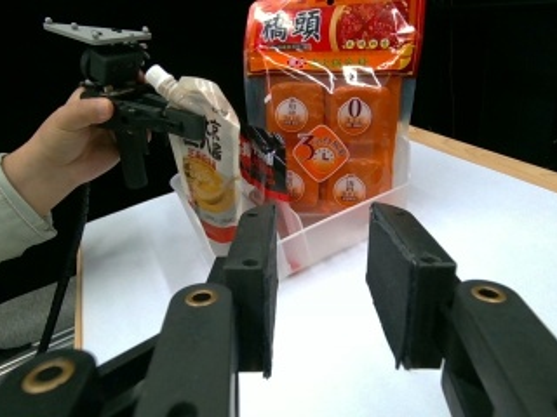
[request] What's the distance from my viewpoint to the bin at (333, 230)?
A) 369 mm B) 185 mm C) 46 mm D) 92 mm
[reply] A
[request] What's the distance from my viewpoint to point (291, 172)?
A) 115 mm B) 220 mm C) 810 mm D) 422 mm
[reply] D
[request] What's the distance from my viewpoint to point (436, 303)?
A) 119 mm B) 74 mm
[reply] B
